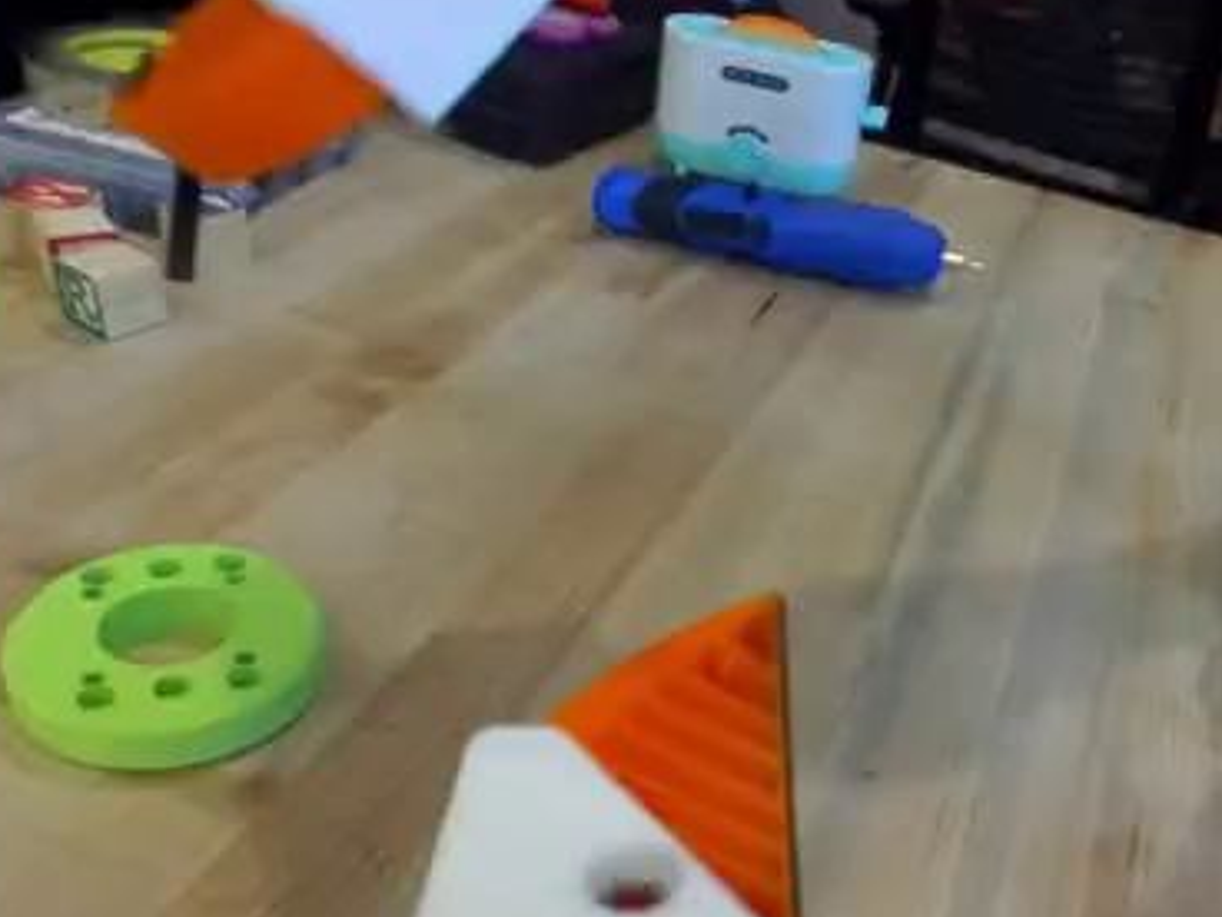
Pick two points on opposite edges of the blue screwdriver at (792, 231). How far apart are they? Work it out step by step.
Real size ≈ 24.5 cm
Edge pixels: (596, 196), (978, 265)
Size in the image = √((978 − 596)² + (265 − 196)²) = 388 px
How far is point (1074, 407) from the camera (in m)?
0.637
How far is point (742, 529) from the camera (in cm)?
49.5
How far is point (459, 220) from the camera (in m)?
0.690
